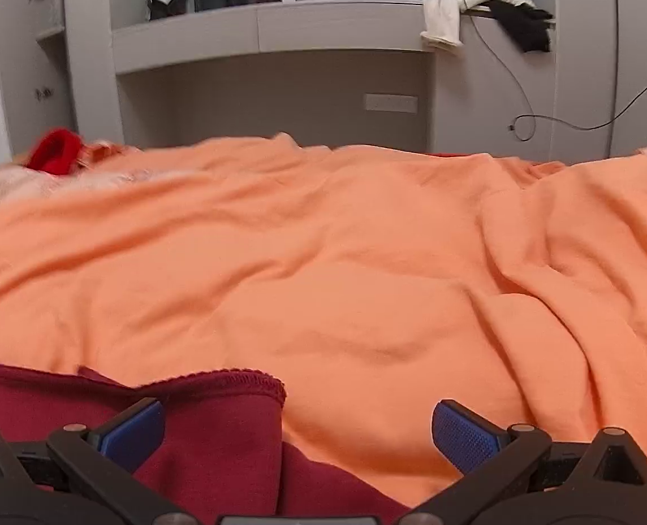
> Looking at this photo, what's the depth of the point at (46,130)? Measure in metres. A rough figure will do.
1.73 metres
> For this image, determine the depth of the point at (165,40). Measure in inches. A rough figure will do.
58 inches
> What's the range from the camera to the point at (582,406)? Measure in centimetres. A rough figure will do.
15 centimetres
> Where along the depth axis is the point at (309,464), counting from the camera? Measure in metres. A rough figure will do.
0.16 metres
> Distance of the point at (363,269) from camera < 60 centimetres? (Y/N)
Y
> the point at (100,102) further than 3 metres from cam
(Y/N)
N
